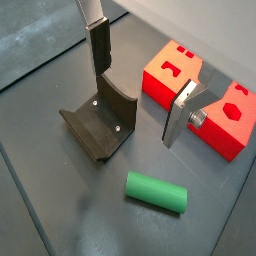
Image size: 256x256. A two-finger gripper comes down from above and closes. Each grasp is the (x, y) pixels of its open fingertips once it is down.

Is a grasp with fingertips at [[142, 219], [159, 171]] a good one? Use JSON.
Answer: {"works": true}

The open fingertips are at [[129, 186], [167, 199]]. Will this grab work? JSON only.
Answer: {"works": false, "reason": "too_narrow"}

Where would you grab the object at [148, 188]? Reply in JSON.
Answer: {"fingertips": [[151, 214], [156, 176]]}

